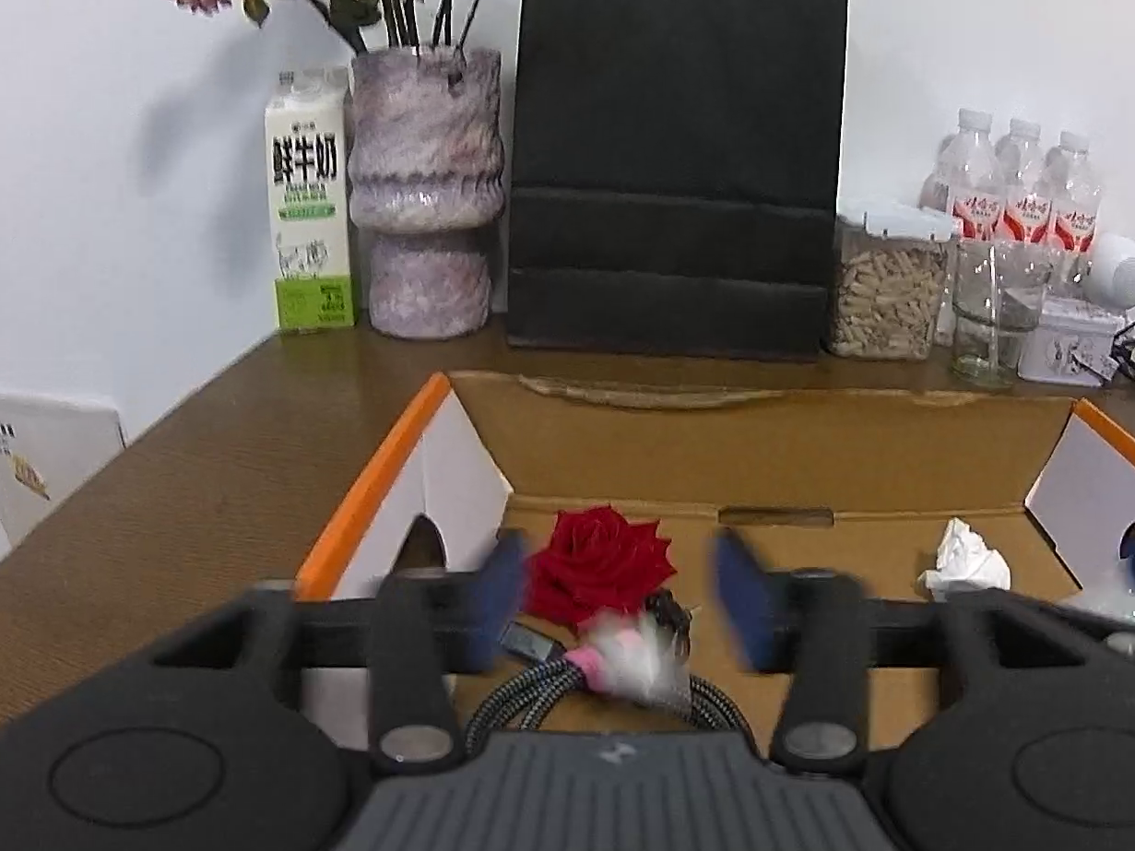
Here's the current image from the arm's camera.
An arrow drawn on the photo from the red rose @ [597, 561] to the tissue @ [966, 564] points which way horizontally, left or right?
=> Right.
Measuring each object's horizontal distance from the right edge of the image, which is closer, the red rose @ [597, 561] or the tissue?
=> The tissue.
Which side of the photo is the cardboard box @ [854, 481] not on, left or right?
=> Left.
